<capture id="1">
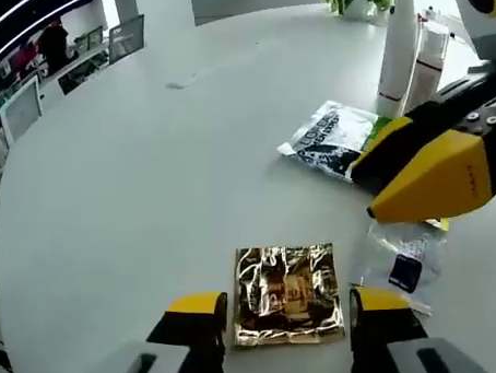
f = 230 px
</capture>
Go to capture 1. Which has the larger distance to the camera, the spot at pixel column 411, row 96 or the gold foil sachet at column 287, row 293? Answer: The spot at pixel column 411, row 96
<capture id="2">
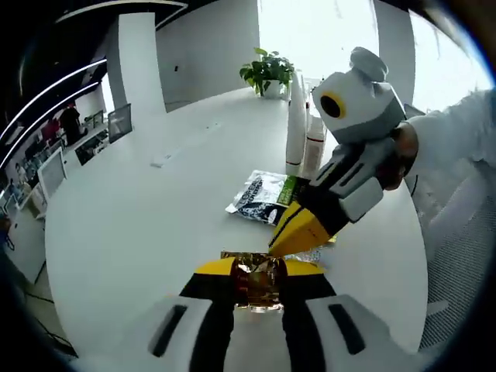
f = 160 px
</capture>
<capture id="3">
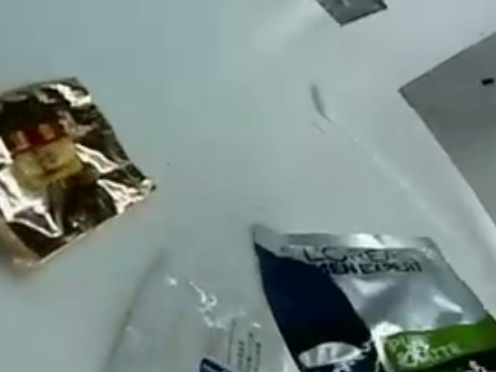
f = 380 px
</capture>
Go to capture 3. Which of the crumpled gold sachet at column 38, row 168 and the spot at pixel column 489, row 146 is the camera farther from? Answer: The spot at pixel column 489, row 146
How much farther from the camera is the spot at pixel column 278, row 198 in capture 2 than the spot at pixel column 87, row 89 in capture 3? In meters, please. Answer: 0.102m
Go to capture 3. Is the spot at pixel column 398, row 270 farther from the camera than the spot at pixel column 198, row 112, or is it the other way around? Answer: The spot at pixel column 198, row 112
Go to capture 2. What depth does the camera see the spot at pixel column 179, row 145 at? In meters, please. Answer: 0.444m
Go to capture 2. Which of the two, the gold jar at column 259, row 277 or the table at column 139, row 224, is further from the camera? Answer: The table
